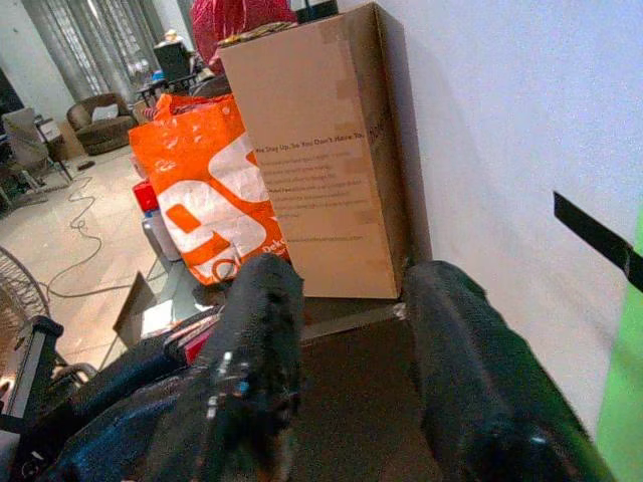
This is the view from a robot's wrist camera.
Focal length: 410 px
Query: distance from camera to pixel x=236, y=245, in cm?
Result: Roughly 73.1 cm from the viewpoint.
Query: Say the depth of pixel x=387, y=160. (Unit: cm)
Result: 56.6 cm, roughly.
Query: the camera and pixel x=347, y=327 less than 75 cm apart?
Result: yes
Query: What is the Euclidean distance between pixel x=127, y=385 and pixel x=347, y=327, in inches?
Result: They're about 18.9 in apart.
